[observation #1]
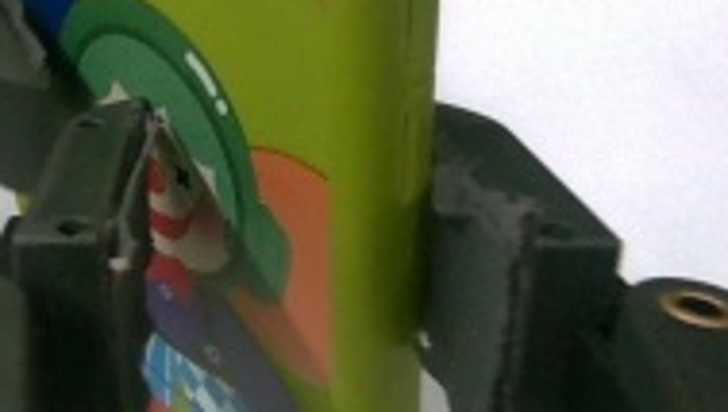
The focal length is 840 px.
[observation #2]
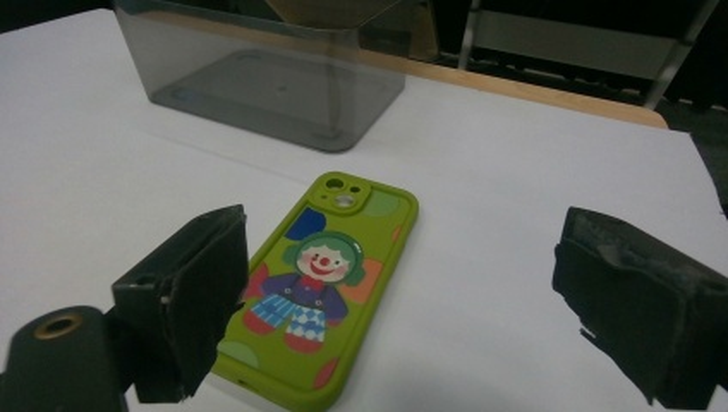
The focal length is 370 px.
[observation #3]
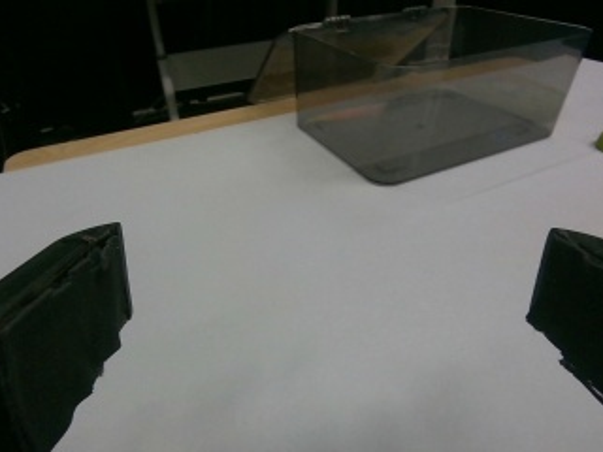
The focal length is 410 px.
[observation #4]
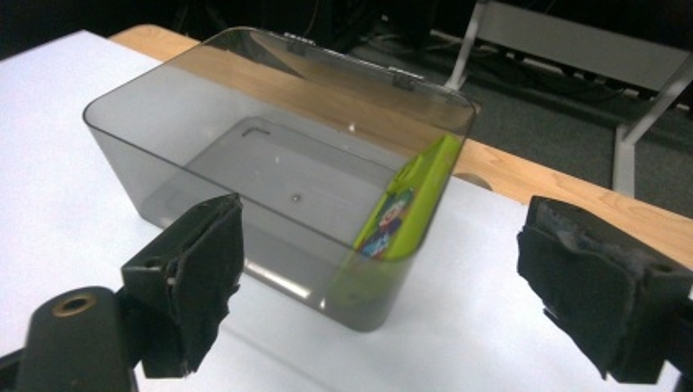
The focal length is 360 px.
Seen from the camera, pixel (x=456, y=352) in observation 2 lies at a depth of 186 mm.
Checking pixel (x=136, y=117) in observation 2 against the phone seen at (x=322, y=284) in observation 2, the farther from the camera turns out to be pixel (x=136, y=117) in observation 2.
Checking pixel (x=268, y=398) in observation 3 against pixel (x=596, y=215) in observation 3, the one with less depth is pixel (x=268, y=398) in observation 3.
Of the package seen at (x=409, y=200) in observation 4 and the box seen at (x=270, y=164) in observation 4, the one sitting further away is the box.
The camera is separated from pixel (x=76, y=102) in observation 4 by 382 mm.
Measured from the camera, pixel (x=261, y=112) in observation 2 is 309 mm away.
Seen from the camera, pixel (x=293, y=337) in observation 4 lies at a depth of 239 mm.
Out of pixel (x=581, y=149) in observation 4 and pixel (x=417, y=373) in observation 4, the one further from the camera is pixel (x=581, y=149) in observation 4.
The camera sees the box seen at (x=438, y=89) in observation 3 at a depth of 306 mm.
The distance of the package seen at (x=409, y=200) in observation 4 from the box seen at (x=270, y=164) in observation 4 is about 154 mm.
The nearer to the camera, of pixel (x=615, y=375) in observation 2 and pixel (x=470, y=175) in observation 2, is pixel (x=615, y=375) in observation 2.
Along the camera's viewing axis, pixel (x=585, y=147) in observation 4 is 1426 mm out.
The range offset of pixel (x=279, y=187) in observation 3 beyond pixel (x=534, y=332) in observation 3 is 122 mm.
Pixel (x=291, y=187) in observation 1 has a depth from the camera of 88 mm.
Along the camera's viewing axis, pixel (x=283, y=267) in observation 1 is 95 mm out.
